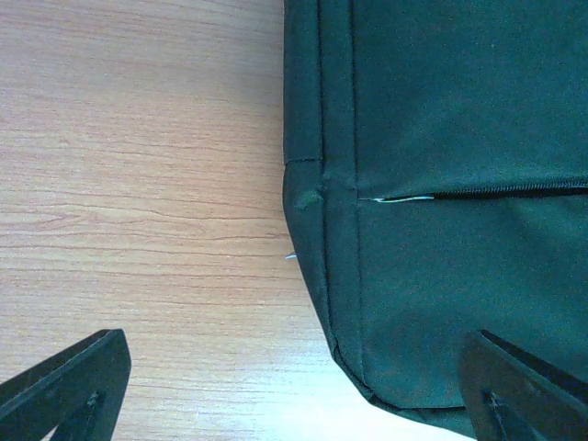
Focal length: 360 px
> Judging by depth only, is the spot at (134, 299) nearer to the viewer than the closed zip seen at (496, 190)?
no
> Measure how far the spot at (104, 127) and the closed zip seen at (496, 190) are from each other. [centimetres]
about 24.7 cm
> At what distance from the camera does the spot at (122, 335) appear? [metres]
about 0.093 m
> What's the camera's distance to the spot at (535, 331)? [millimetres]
about 181 mm
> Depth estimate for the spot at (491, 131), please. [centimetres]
about 17.8 cm
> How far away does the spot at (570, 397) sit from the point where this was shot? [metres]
about 0.061 m
